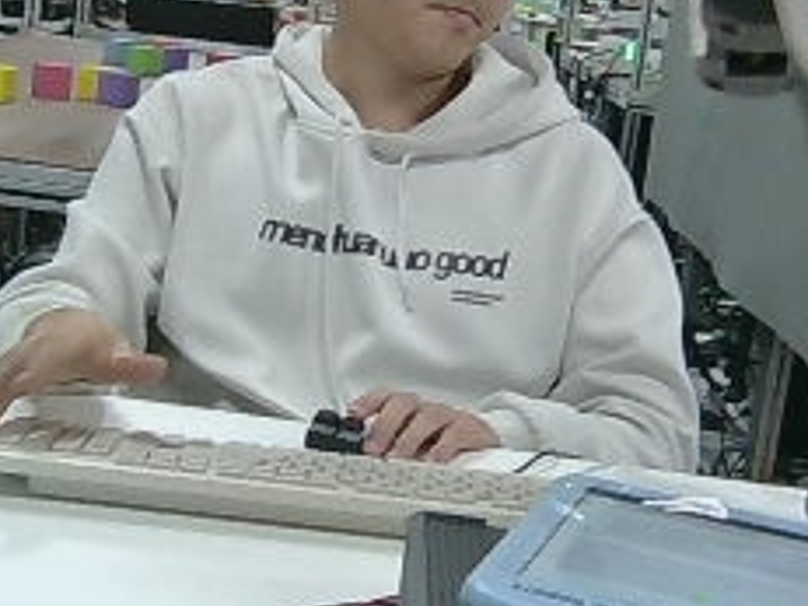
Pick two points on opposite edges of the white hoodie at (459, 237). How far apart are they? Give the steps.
Physical span: about 53.0 cm
Edge pixels: (93, 184), (674, 268)
Span in pixels = sqrt((674 - 93)^2 + (268 - 184)^2) = 587 px
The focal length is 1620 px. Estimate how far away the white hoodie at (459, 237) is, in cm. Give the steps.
Depth = focal length * physical span / span in pixels = 1620 * 53.0 / 587 = 146.3 cm
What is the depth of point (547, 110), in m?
1.40
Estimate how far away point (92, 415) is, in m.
1.14
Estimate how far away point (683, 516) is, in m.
0.80
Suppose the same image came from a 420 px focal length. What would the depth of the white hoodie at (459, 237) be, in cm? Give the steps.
Depth = focal length * physical span / span in pixels = 420 * 53.0 / 587 = 37.9 cm
